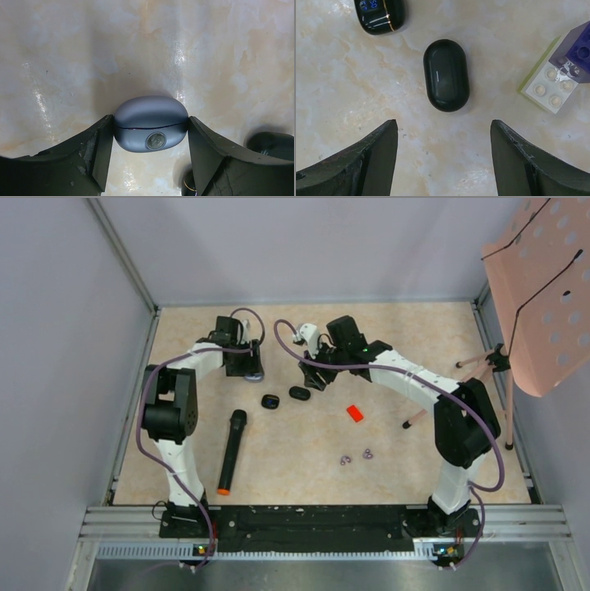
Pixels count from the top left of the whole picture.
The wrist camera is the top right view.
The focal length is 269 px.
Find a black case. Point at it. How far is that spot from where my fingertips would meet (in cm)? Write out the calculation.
Where the fingertips would meet: at (444, 125), depth: about 14.9 cm
Black case: at (445, 74), depth: about 24.0 cm
Ahead = object depth - fingertip depth = 24.0 - 14.9 = 9.1 cm
Right of the fingertips: about -0.1 cm
Down from the fingertips: about -3.3 cm
Straight-line distance = sqrt(ahead^2 + right^2 + down^2) = sqrt(9.1^2 + (-0.1)^2 + (-3.3)^2) = 9.7 cm
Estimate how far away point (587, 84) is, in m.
0.26
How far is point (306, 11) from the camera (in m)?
0.27
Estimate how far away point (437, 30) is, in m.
0.26
